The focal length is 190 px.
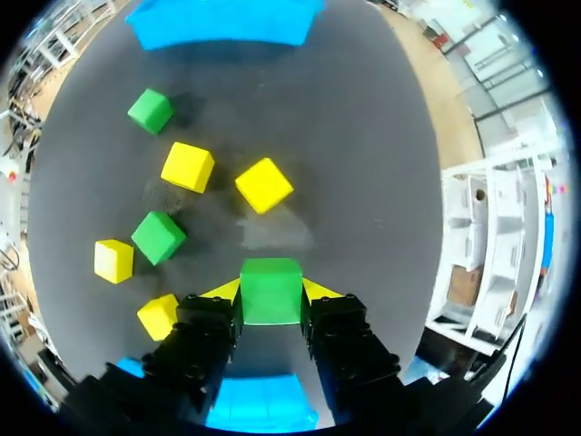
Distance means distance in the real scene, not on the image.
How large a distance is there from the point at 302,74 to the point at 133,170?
20.4 cm

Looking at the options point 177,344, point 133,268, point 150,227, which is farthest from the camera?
point 133,268

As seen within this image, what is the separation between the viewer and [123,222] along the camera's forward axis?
0.14 m

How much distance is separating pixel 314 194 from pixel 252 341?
0.15 m

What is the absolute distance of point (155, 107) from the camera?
12.4 centimetres

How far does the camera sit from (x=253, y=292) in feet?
0.29

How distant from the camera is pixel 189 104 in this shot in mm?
155

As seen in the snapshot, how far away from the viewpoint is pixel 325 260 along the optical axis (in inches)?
6.52

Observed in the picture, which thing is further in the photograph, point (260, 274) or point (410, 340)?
point (410, 340)

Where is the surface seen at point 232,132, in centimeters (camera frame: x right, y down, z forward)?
(-4.2, -7.2, 15.9)

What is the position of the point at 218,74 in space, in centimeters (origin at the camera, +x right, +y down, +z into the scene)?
(-6.5, -14.9, 15.9)

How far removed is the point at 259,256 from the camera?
15.8 cm

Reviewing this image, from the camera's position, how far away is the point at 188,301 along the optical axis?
71 mm

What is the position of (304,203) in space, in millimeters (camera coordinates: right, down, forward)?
(22, -8, 165)

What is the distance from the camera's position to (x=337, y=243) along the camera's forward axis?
0.17m

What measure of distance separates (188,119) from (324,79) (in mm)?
152

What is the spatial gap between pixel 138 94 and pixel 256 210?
200mm

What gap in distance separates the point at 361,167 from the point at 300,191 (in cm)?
6.9

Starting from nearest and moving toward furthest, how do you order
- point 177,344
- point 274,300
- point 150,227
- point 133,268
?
point 177,344 → point 274,300 → point 150,227 → point 133,268

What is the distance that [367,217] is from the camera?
0.567 feet

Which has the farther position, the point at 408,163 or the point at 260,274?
the point at 408,163

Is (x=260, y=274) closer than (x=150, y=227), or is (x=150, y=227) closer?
(x=260, y=274)

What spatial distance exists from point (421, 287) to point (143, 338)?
1.101ft
